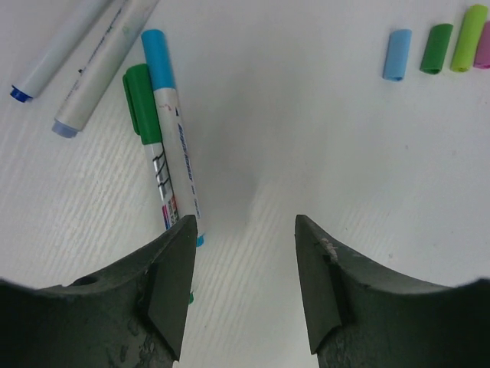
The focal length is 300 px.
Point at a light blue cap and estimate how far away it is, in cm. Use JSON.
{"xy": [157, 57], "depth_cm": 15.7}
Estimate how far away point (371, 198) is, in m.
0.21
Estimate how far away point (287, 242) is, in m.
0.20
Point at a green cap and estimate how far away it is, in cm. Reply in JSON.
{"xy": [138, 103], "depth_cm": 15.7}
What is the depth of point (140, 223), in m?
0.17
